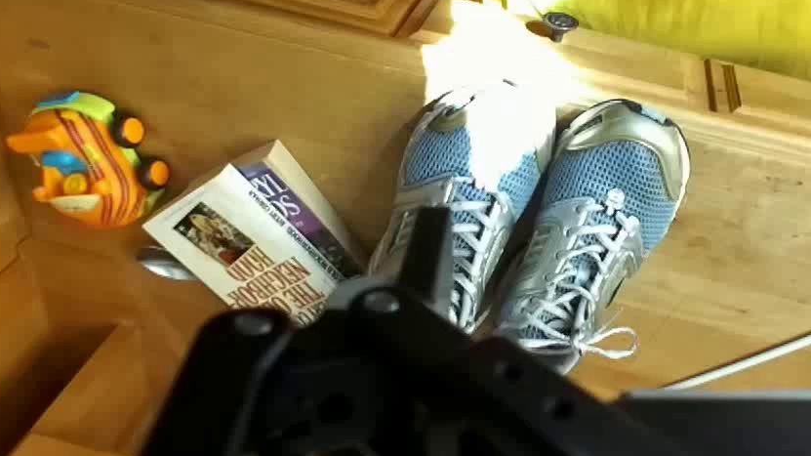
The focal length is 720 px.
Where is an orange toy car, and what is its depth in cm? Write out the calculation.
Pixel: (85, 159)
Opposite edges: (56, 211), (119, 111)
Size in pixels = √((119 - 56)² + (211 - 111)²) = 118 px
Physical size ≈ 9.4 cm
Depth = focal length · physical size / size in pixels = 720 · 9.4 / 118 = 57.4 cm
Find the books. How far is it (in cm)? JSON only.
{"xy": [257, 233], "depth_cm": 59.7}
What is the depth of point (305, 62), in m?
0.552
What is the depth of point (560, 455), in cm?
7.6
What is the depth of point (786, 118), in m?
0.557
